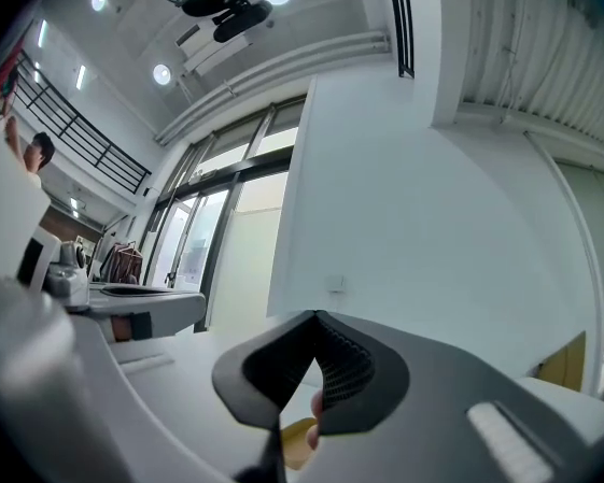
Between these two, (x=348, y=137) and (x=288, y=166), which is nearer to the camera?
(x=348, y=137)

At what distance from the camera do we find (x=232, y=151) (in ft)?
8.267

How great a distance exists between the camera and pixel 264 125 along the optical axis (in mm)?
2359

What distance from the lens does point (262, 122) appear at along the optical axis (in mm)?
2365

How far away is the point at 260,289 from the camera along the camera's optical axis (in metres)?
1.324

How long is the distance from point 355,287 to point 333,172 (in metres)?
0.755

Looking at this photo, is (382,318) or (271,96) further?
(271,96)

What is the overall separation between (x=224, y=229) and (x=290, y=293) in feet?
4.089

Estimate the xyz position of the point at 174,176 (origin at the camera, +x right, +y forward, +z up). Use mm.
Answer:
(-3182, 3349, 1539)

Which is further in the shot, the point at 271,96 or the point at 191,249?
the point at 271,96

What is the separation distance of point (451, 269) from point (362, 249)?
1.501ft

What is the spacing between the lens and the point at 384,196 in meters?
0.838

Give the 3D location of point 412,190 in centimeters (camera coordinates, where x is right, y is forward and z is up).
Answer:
(63.2, 77.9, 28.7)

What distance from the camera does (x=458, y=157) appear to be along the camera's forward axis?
709 millimetres

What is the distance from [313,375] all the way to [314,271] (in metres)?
0.524

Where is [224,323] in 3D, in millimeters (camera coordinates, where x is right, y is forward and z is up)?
(-727, 1380, -761)

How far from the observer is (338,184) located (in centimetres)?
98.5

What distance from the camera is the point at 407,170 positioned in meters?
0.830

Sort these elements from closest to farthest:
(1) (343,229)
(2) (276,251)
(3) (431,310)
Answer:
(3) (431,310), (1) (343,229), (2) (276,251)

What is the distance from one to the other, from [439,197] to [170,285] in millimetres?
2777

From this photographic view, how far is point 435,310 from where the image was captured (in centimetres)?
56.2

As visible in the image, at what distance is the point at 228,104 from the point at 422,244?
4.250 meters

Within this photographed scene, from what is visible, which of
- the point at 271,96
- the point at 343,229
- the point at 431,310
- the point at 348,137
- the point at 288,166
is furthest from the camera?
the point at 271,96
